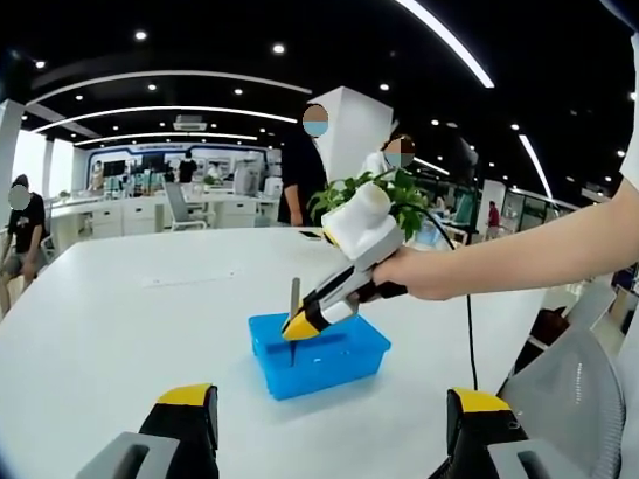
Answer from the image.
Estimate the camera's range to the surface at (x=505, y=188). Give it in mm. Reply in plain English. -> The camera sees the surface at (x=505, y=188) at a depth of 4115 mm.
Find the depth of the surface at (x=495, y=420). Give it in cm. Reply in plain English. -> The z-distance from the camera to the surface at (x=495, y=420) is 5.5 cm.
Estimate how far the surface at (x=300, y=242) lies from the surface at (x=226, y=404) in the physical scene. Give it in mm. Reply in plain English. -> Measured point to point, the surface at (x=226, y=404) and the surface at (x=300, y=242) are 816 mm apart.
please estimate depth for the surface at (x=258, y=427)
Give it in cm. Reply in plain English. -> The z-distance from the camera to the surface at (x=258, y=427) is 20.1 cm.
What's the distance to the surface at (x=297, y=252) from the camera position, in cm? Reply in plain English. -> Along the camera's viewing axis, the surface at (x=297, y=252) is 85.4 cm out.
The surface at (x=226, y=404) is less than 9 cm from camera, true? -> No
